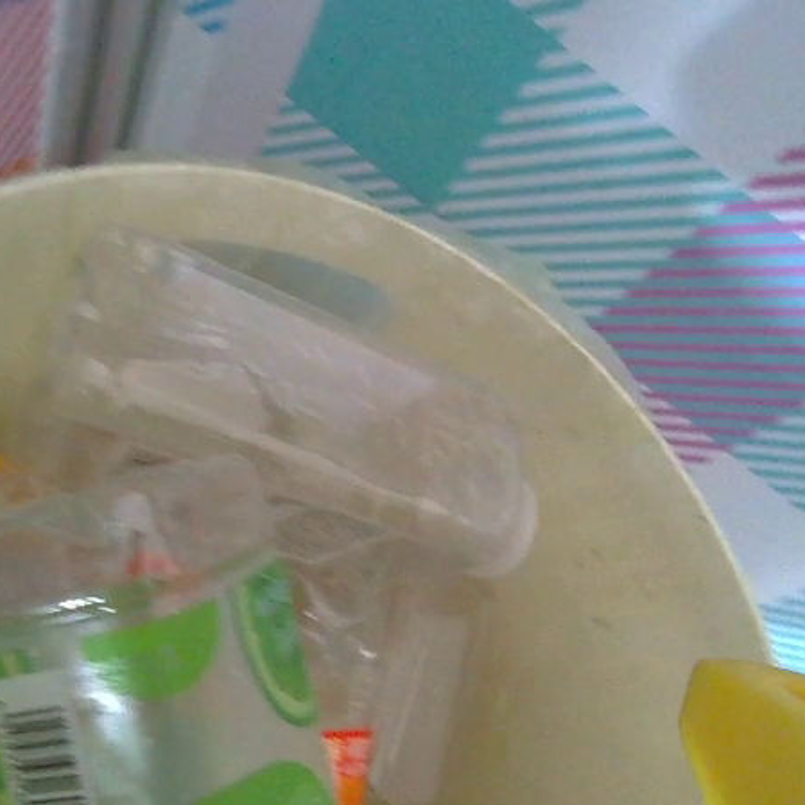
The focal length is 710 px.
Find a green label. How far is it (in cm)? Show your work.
Location: (264, 599)
Opposite edges: (257, 574), (288, 722)
Apparent size = sqrt((288 - 257)^2 + (722 - 574)^2) = 151 px
True size ≈ 2.9 cm
Depth = focal length * true size / apparent size = 710 * 2.9 / 151 = 13.6 cm
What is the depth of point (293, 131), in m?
0.330
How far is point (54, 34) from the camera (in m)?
0.313
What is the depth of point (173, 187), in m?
0.198
